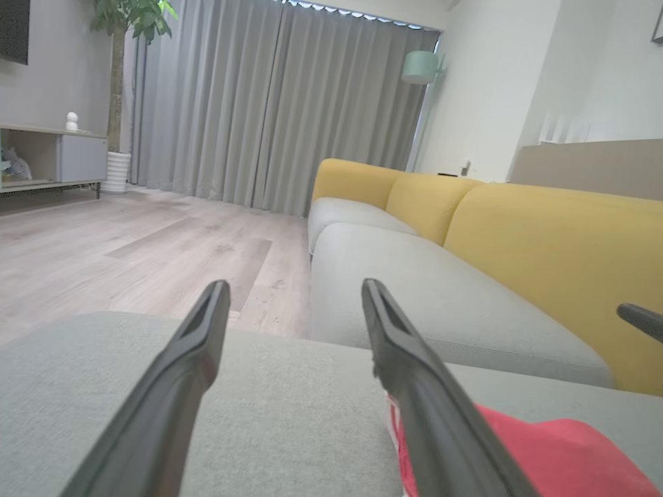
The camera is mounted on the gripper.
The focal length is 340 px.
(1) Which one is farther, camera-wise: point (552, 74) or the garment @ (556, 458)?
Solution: Point (552, 74).
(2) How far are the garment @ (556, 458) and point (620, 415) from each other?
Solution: ~0.27 meters.
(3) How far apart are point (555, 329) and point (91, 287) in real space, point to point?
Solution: ~1.43 meters.
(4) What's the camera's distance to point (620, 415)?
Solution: ~0.43 meters.
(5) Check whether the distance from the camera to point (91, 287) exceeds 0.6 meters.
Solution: Yes.
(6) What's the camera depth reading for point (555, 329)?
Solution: ~0.77 meters.
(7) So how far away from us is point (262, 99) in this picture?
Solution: ~3.42 meters.
